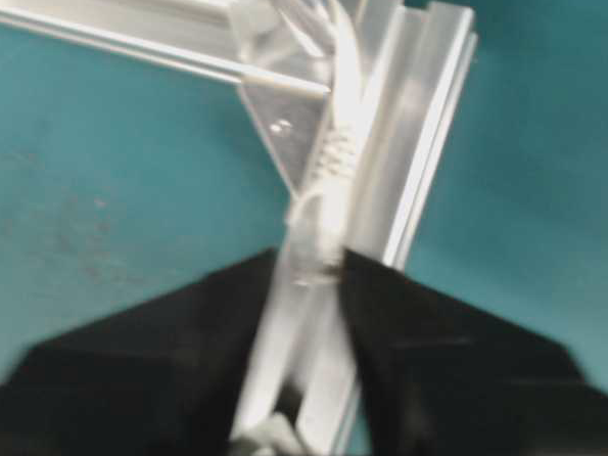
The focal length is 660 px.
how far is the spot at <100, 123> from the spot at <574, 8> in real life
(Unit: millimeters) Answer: ~157mm
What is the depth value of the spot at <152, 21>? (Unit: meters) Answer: About 0.200m.
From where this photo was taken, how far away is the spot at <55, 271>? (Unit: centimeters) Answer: About 23.6cm from the camera.
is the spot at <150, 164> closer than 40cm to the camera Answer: yes
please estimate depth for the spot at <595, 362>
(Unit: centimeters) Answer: 18.6cm.
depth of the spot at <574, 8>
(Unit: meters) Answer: I'd say 0.193m.
